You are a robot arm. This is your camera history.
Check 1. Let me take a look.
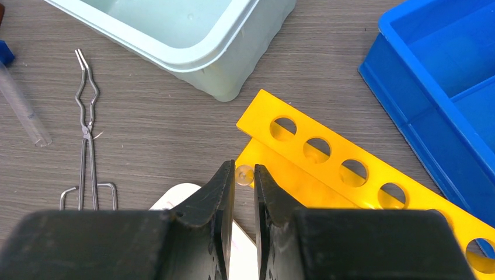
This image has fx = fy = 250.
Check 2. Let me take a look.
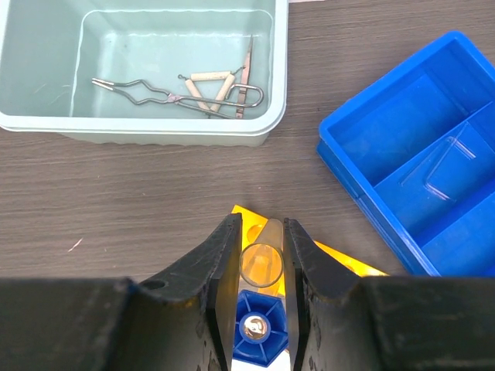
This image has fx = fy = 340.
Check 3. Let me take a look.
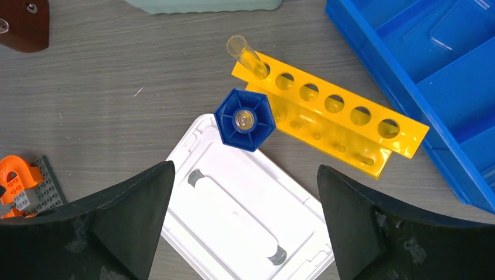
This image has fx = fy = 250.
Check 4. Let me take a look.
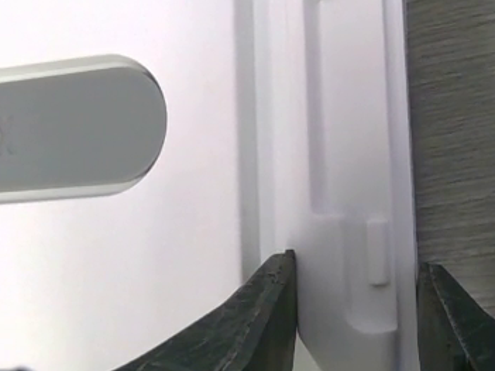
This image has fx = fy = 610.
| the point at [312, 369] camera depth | 14.2cm |
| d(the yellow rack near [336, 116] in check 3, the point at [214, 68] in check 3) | 22.8cm |
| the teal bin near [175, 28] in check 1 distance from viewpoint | 34.6cm |
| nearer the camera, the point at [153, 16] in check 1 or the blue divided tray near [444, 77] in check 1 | the blue divided tray near [444, 77] in check 1 |
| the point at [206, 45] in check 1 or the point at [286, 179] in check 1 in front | the point at [206, 45] in check 1 |
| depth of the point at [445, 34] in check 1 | 29.2cm |
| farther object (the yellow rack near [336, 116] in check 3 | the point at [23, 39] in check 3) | the point at [23, 39] in check 3 |
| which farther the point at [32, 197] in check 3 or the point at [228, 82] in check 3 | the point at [32, 197] in check 3 |
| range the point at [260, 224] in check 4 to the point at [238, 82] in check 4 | 3.7cm |
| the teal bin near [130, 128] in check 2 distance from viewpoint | 31.6cm |
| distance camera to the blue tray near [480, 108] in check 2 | 38.9cm |
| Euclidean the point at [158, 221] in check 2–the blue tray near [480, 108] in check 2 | 43.0cm |
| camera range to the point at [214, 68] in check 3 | 42.3cm |
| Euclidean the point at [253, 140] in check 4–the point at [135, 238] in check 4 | 4.2cm |
